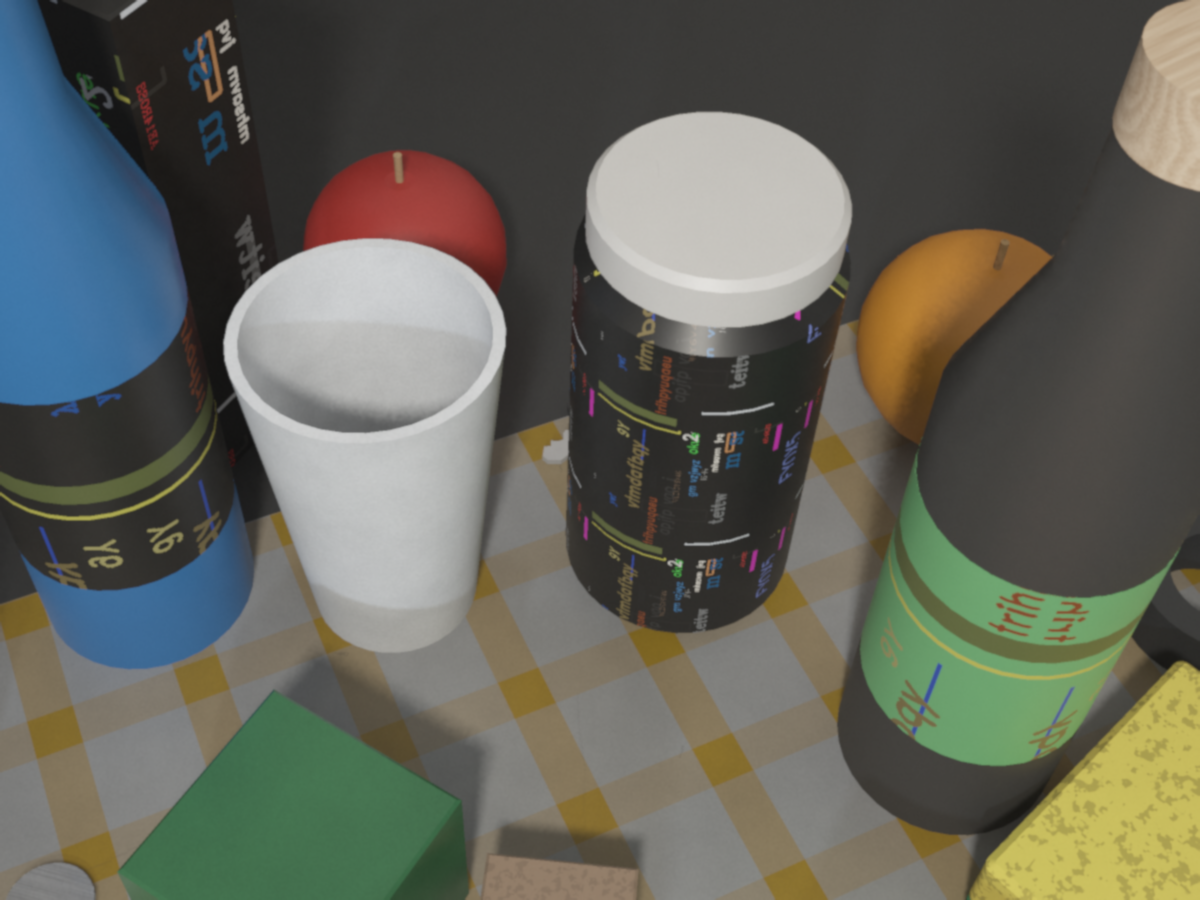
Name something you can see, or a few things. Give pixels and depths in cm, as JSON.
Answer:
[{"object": "jar", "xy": [699, 363], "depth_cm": 35.5}, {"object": "cup", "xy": [370, 374], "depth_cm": 42.6}]

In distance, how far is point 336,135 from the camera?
587 millimetres

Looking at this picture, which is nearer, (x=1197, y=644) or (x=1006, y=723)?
(x=1006, y=723)

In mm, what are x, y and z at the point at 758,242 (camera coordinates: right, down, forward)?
(36, -47, 349)

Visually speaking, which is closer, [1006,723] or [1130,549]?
[1130,549]

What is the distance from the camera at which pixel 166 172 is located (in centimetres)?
39.3

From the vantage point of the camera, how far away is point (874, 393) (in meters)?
0.478

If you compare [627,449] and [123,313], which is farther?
[627,449]

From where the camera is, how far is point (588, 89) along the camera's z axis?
1.998 feet

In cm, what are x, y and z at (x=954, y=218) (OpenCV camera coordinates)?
(13.0, -8.5, 56.9)

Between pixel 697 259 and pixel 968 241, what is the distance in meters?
0.153

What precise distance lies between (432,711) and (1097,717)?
18.8cm

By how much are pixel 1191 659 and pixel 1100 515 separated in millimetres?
159

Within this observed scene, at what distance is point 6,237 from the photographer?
32.0 centimetres

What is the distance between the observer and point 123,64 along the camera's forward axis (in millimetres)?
362

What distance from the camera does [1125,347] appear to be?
0.940 ft

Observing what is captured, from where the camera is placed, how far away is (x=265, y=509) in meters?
0.475
